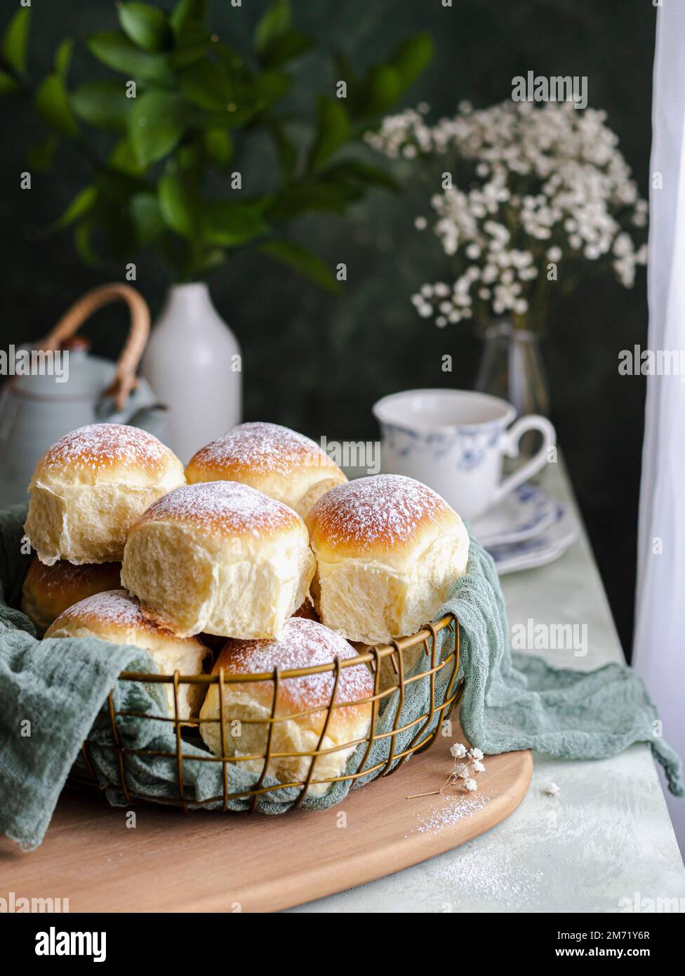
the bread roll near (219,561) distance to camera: 67.5 centimetres
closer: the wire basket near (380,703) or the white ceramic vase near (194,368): The wire basket
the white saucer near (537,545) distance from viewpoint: 95.5 centimetres
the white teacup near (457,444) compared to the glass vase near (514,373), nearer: The white teacup
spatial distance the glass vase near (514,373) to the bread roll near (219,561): 44.7 centimetres
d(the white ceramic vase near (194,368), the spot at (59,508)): 36.2 centimetres
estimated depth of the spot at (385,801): 70.6 centimetres
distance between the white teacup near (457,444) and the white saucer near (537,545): 8.5 centimetres
